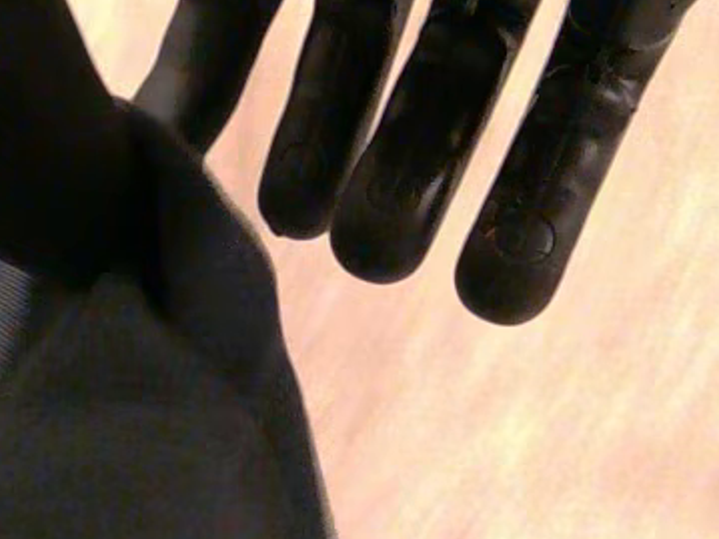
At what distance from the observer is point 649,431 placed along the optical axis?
0.58 meters

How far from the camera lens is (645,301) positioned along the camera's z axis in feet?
1.91

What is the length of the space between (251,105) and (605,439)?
360mm

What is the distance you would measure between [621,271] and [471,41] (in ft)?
1.59

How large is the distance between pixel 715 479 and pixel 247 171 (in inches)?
15.89

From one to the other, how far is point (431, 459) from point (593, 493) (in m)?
0.12

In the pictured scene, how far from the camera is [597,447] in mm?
584

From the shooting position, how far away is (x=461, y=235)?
592 mm

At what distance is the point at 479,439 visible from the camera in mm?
592

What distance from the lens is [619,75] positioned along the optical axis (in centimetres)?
12.0

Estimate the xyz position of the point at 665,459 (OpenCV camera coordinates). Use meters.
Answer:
(0.214, 0.135, 0.580)

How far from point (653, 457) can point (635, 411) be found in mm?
35

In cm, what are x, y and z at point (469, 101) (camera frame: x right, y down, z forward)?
(1.7, -2.7, 12.9)

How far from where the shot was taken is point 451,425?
23.38 inches

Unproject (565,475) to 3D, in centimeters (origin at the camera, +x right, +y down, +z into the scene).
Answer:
(14.8, 15.0, 58.6)

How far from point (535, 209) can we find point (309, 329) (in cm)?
49.2

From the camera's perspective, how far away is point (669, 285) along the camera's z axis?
1.901ft

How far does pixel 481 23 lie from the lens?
0.13 meters
